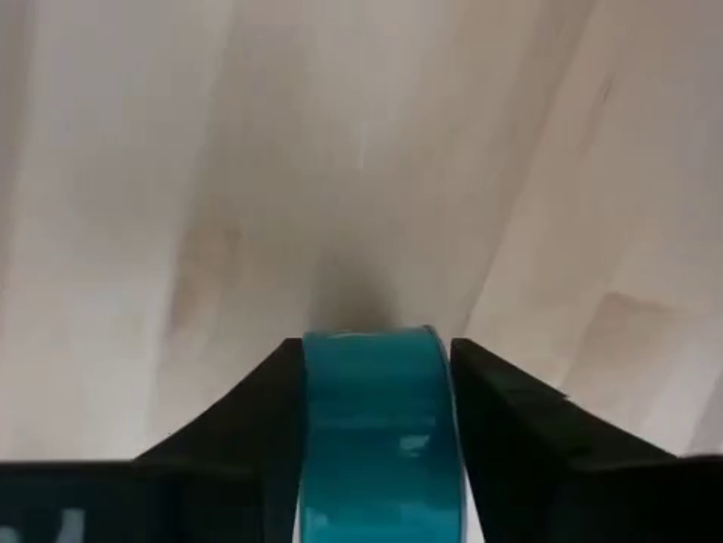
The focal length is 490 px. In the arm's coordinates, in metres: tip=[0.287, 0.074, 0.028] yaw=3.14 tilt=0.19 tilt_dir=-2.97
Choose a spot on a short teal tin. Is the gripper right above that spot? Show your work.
Short teal tin: at (368, 408)
Spot straight below the gripper: (382, 357)
Offset right in the image ≈ -0.008 m
Offset up in the image ≈ -0.001 m
Image right, in the arm's axes = (cos(yaw), sin(yaw)) = (cos(3.14), sin(3.14)) = (-1.000, 0.002)
Image up, in the arm's axes = (-sin(yaw), cos(yaw)) = (-0.002, -1.000)
Move = offset right · image right + offset up · image up = -0.008 · (-1.000, 0.002) + (-0.001) · (-0.002, -1.000) = (0.008, 0.001) m
Goal = tip + move = (0.287, 0.074) + (0.008, 0.001) = (0.295, 0.075) m
Distance to move = √(0.008² + 0.001²) = 0.008 m
Lined up (within 0.02 m)? 0.008 < 0.02, so yes
